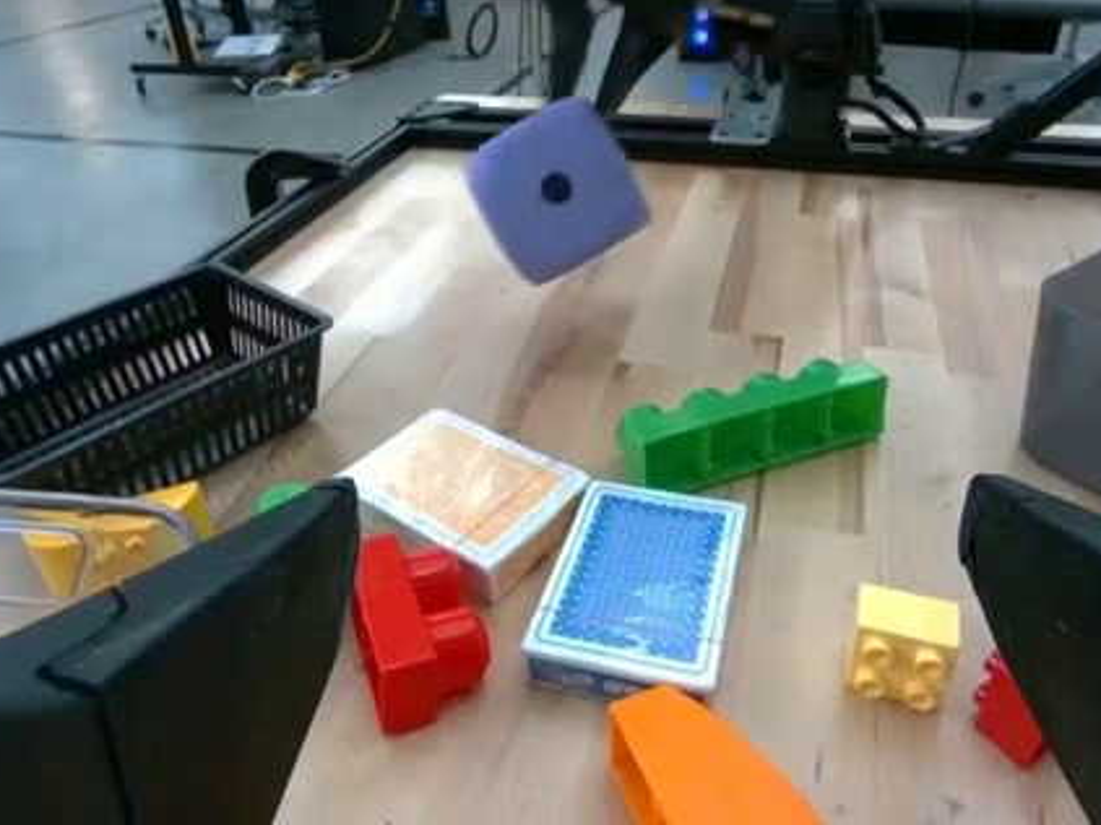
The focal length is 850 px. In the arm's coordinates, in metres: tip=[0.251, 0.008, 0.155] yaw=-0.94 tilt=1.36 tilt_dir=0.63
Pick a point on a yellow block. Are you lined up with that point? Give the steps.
Yellow block: at (904, 651)
Going straight down, the gripper lands: below the image
Error right in the image ≈ 0.086 m
Error up in the image ≈ 0.096 m
Image right, in the arm's axes = (cos(yaw), sin(yaw)) = (cos(-0.94), sin(-0.94)) = (0.590, -0.808)
Image up, in the arm's axes = (-sin(yaw), cos(yaw)) = (0.808, 0.590)
Move = error right · image right + error up · image up = 0.086 · (0.590, -0.808) + 0.096 · (0.808, 0.590) = (0.128, -0.013) m
Goal = tip + move = (0.251, 0.008) + (0.128, -0.013) = (0.379, -0.005) m
Distance to move = √(0.128² + (-0.013)²) = 0.129 m
Lined up (within 0.02 m)? 0.129 ≥ 0.02, so no
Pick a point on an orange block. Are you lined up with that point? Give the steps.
Orange block: at (696, 776)
Going straight down, the gripper lands: below the image
Error right in the image ≈ 0.014 m
Error up in the image ≈ 0.050 m
Image right, in the arm's axes = (cos(yaw), sin(yaw)) = (cos(-0.94), sin(-0.94)) = (0.590, -0.808)
Image up, in the arm's axes = (-sin(yaw), cos(yaw)) = (0.808, 0.590)
Move = error right · image right + error up · image up = 0.014 · (0.590, -0.808) + 0.050 · (0.808, 0.590) = (0.049, 0.018) m
Goal = tip + move = (0.251, 0.008) + (0.049, 0.018) = (0.300, 0.026) m
Distance to move = √(0.049² + 0.018²) = 0.052 m
Lined up (within 0.02 m)? 0.052 ≥ 0.02, so no
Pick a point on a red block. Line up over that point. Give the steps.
Red block: at (422, 641)
Going straight down, the gripper lands: below the image
Error right in the image ≈ -0.068 m
Error up in the image ≈ 0.100 m
Image right, in the arm's axes = (cos(yaw), sin(yaw)) = (cos(-0.94), sin(-0.94)) = (0.590, -0.808)
Image up, in the arm's axes = (-sin(yaw), cos(yaw)) = (0.808, 0.590)
Move = error right · image right + error up · image up = -0.068 · (0.590, -0.808) + 0.100 · (0.808, 0.590) = (0.041, 0.114) m
Goal = tip + move = (0.251, 0.008) + (0.041, 0.114) = (0.292, 0.122) m
Distance to move = √(0.041² + 0.114²) = 0.121 m
Lined up already (within 0.02 m)? 0.121 ≥ 0.02, so no
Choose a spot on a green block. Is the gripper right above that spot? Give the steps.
Green block: at (787, 420)
Going straight down, the gripper lands: below the image
Error right in the image ≈ 0.074 m
Error up in the image ≈ 0.225 m
Image right, in the arm's axes = (cos(yaw), sin(yaw)) = (cos(-0.94), sin(-0.94)) = (0.590, -0.808)
Image up, in the arm's axes = (-sin(yaw), cos(yaw)) = (0.808, 0.590)
Move = error right · image right + error up · image up = 0.074 · (0.590, -0.808) + 0.225 · (0.808, 0.590) = (0.225, 0.073) m
Goal = tip + move = (0.251, 0.008) + (0.225, 0.073) = (0.476, 0.081) m
Distance to move = √(0.225² + 0.073²) = 0.237 m
Lined up (within 0.02 m)? 0.237 ≥ 0.02, so no
